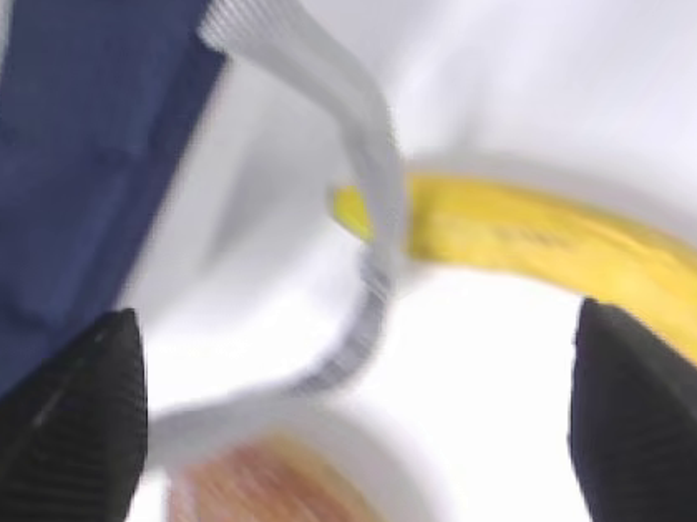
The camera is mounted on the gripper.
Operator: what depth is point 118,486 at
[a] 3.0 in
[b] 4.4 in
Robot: [b]
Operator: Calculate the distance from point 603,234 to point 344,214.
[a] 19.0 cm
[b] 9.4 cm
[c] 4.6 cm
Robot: [b]
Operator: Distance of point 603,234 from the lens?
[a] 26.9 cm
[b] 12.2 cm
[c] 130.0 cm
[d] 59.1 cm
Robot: [a]
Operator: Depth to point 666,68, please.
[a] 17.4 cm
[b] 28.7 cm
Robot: [b]
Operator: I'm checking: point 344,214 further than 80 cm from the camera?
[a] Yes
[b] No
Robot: [b]
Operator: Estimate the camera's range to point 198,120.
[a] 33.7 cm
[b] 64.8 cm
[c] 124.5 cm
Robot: [a]
